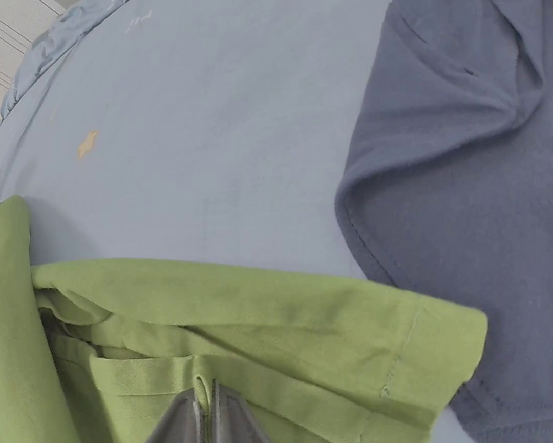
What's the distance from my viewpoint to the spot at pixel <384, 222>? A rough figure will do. ~9 cm.
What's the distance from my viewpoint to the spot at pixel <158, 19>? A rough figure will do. ~28 cm.
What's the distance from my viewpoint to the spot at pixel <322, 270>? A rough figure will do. ~10 cm.
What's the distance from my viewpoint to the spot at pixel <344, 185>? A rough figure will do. ~10 cm.
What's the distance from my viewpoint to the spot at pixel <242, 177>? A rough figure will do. ~13 cm.
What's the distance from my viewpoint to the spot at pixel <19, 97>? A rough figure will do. ~64 cm.
